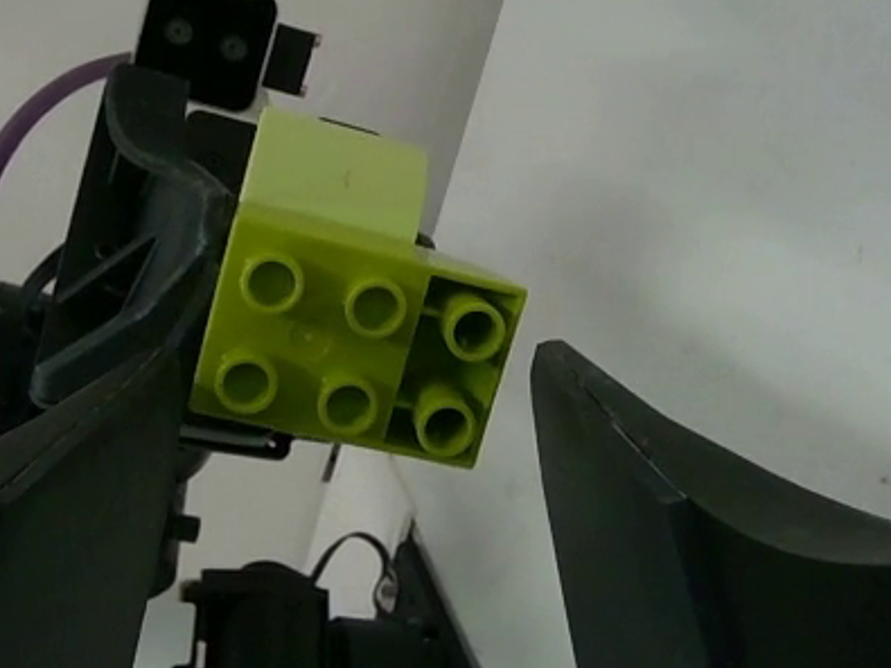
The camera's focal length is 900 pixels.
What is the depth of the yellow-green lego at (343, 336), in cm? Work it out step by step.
Actual size ~ 4.7 cm
Edges: (215, 304), (499, 375)
Size in the image = sqrt((499 - 215)**2 + (375 - 304)**2) = 293 px
Depth = focal length * actual size / size in the image = 900 * 4.7 / 293 = 14.4 cm
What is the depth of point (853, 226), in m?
0.296
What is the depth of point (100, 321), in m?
0.221
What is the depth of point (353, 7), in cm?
72.0
